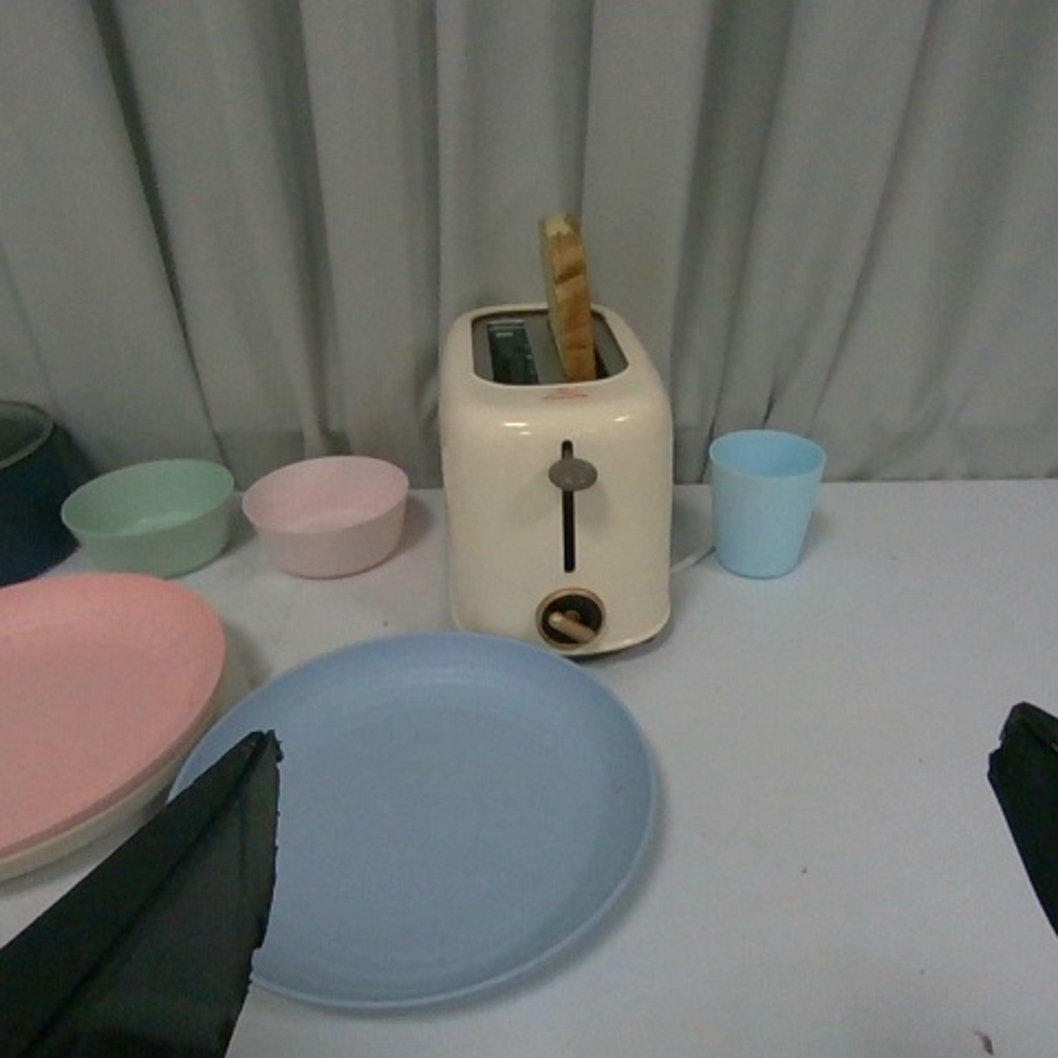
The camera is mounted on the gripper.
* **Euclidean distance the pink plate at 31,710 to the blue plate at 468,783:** 0.26 m.
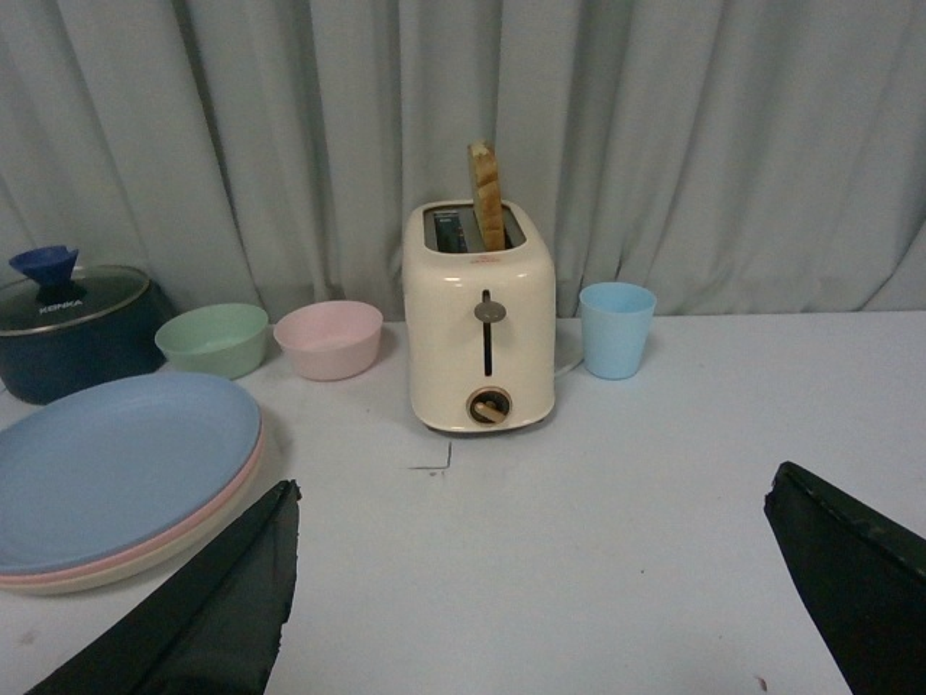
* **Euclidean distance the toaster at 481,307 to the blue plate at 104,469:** 0.35 m.
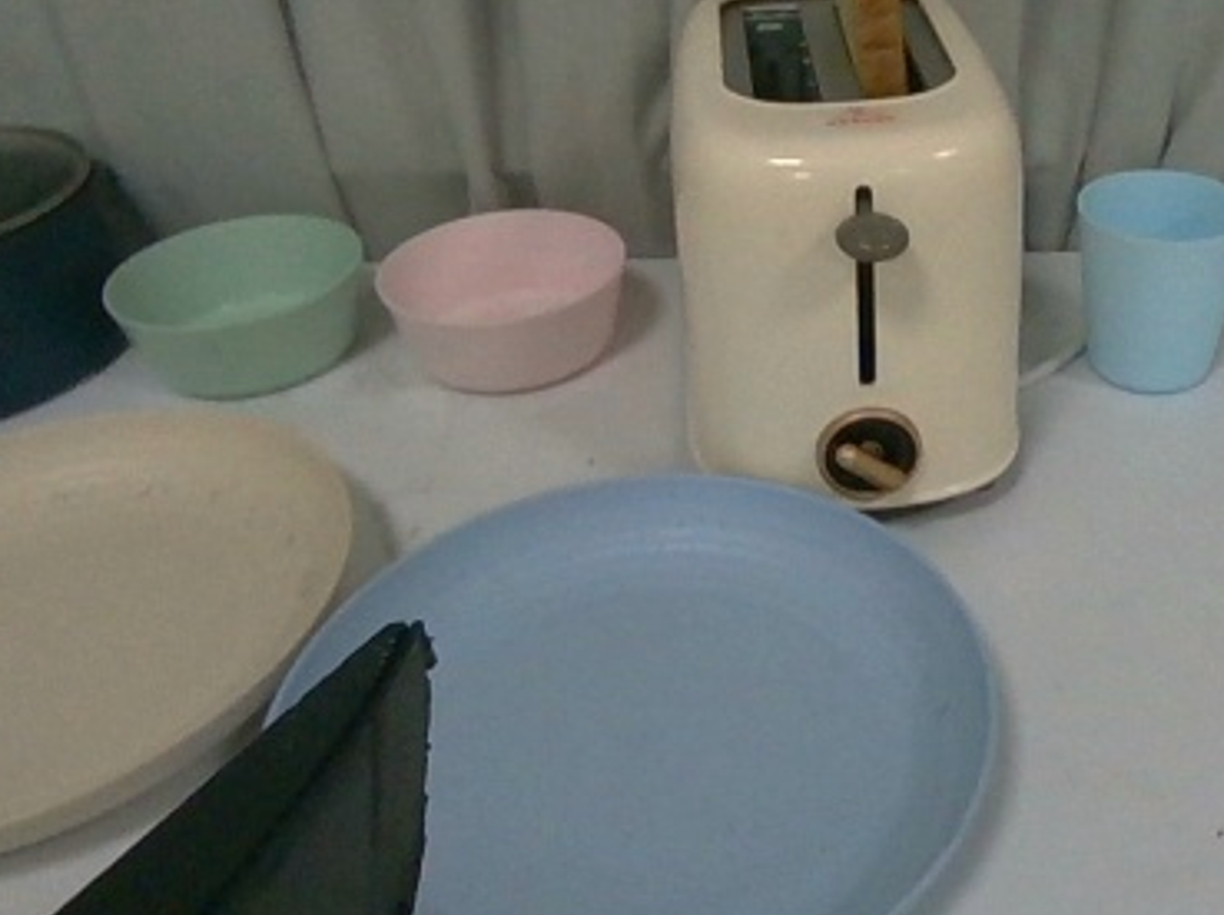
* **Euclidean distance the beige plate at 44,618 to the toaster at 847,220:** 0.33 m.
